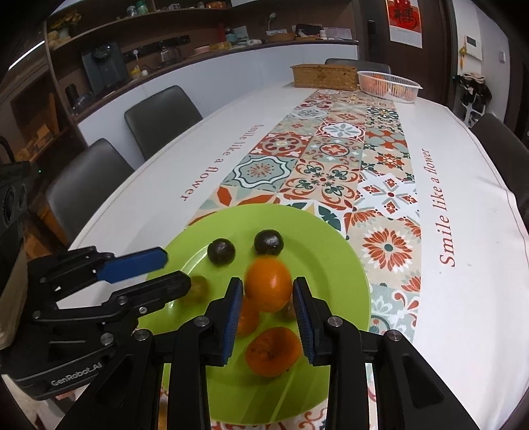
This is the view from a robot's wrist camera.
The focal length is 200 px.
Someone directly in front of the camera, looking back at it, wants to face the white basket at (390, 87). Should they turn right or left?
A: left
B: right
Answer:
A
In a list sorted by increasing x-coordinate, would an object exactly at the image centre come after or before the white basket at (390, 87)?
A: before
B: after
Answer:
A
